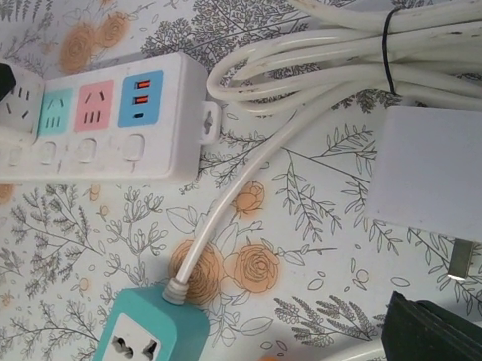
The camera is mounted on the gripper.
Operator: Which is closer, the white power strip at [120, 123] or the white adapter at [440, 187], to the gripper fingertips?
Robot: the white adapter
